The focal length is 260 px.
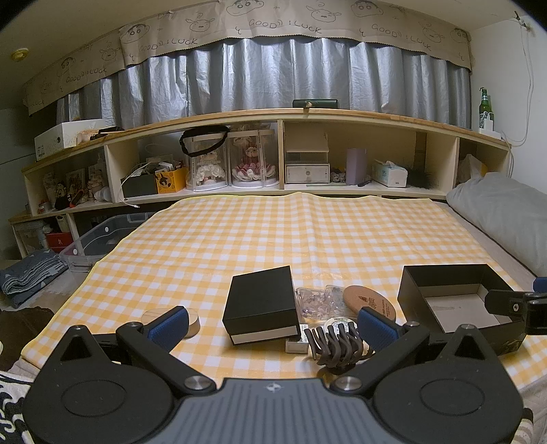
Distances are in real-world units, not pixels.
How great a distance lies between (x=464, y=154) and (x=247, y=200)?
1.096 meters

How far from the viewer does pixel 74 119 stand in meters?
0.990

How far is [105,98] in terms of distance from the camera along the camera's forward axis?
0.968 metres

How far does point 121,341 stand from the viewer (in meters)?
0.080

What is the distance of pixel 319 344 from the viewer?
0.288m

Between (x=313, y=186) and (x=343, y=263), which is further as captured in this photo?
(x=313, y=186)

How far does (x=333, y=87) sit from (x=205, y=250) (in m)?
0.922

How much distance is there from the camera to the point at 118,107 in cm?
100.7

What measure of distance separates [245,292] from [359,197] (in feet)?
2.068

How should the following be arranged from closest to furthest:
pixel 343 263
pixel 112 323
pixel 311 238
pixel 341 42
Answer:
1. pixel 112 323
2. pixel 343 263
3. pixel 311 238
4. pixel 341 42

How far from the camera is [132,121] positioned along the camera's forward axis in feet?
3.415

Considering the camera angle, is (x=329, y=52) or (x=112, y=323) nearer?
(x=112, y=323)

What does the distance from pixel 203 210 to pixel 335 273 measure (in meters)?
0.470

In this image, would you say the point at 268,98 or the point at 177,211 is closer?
the point at 177,211

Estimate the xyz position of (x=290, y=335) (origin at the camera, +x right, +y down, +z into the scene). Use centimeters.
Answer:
(2.3, 11.3, 32.2)

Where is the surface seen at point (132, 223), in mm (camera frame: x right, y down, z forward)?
(-581, -105, 940)

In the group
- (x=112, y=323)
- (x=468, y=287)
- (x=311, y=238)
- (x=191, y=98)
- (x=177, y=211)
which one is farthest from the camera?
(x=191, y=98)

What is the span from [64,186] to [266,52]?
49.57 inches

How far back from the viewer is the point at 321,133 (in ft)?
3.007

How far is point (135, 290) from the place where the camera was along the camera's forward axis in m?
0.438

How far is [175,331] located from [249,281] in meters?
0.275

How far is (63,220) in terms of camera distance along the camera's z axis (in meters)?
0.972

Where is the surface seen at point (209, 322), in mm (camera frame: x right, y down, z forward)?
(-100, 115, 381)
